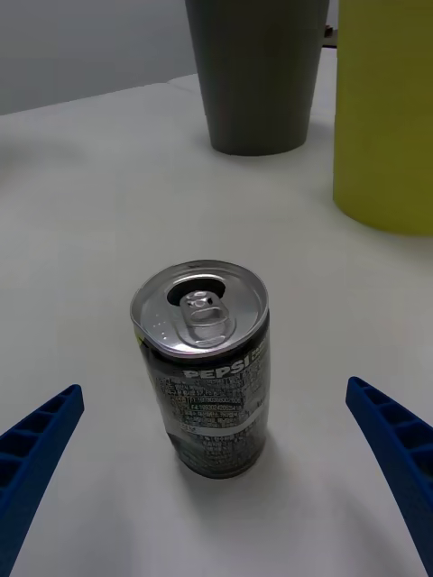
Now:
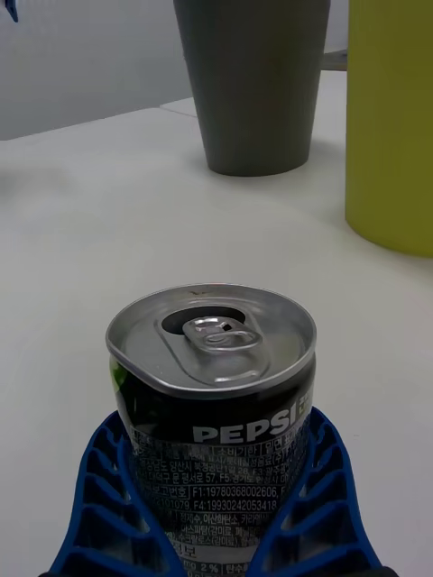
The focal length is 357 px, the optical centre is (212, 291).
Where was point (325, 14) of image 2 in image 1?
[325, 1]
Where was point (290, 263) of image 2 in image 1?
[280, 237]
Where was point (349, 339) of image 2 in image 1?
[324, 302]
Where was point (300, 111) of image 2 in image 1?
[299, 94]
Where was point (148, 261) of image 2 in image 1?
[153, 232]
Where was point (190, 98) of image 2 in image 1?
[197, 74]
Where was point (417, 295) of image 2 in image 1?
[387, 267]
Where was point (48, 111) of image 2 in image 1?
[56, 84]
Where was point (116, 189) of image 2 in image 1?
[124, 165]
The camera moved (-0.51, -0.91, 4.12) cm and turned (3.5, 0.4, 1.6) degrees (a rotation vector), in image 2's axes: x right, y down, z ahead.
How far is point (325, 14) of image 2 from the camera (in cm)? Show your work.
In image 1: (325, 1)
Lens distortion: too large to triangulate
Depth ≈ 40.5 cm
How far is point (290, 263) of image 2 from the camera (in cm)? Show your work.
In image 1: (280, 237)
Lens distortion: small
Corrected for the turn = (280, 237) rotated by (-3.5, -0.4, -1.6) degrees = (276, 257)
Shift in x = 276 − 290 = -14 px
Pixels from centre = 276 − 212 = 64 px
Depth = (focal length × move right − pixels from centre × move ahead) / shift = (357 × (-0.51) − 64 × 4.12) / (-14) = (-182.07 − 263.68) / (-14) = -445.75 / (-14) = 31.8 cm
